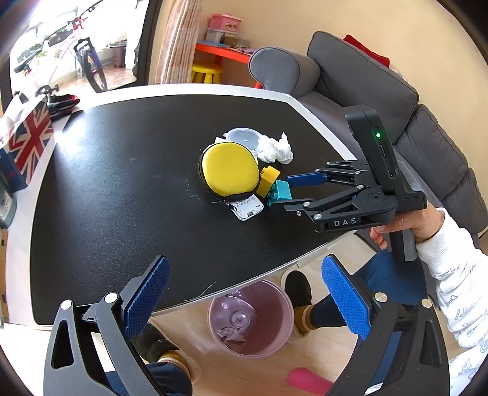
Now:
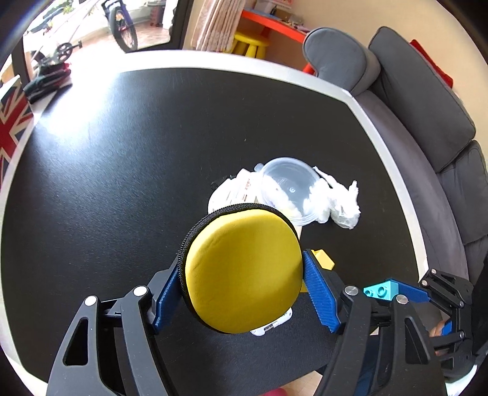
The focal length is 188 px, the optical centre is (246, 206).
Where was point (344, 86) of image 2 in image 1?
[286, 91]
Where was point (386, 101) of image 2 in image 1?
[330, 96]
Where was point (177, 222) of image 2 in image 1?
[185, 169]
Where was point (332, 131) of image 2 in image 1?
[275, 120]
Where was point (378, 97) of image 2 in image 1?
[323, 94]
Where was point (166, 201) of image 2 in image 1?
[177, 160]
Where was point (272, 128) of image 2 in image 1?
[232, 123]
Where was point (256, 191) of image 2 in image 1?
hidden
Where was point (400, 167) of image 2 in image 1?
[346, 141]
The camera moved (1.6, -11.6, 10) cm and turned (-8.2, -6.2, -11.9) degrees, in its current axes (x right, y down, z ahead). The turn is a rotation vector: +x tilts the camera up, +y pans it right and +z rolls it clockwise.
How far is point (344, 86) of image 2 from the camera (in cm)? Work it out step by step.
Same point in image 1: (286, 91)
Lens distortion: too large to triangulate
Estimated depth ≈ 43.5 cm
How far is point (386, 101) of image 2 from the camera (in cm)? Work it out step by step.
Same point in image 1: (330, 96)
Lens distortion: too large to triangulate
Estimated depth ≈ 67.1 cm
